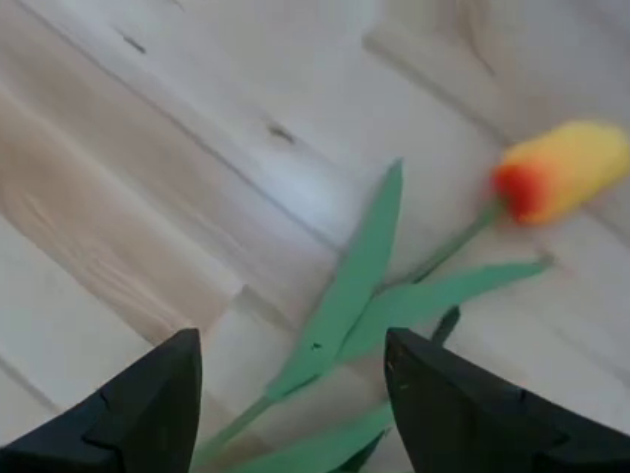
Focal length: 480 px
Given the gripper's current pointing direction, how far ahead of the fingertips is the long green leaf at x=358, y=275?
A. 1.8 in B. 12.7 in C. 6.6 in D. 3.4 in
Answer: D. 3.4 in
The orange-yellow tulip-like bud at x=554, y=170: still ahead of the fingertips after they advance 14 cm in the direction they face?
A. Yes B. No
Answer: B. No
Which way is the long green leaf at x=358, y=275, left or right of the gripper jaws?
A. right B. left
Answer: A. right
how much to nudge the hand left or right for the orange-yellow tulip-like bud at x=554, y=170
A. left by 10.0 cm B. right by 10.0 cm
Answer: B. right by 10.0 cm
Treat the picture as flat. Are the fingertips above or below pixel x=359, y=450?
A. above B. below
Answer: A. above
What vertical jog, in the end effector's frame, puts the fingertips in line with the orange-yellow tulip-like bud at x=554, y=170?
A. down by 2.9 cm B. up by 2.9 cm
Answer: B. up by 2.9 cm
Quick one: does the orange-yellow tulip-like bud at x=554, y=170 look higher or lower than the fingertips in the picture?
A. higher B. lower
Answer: A. higher
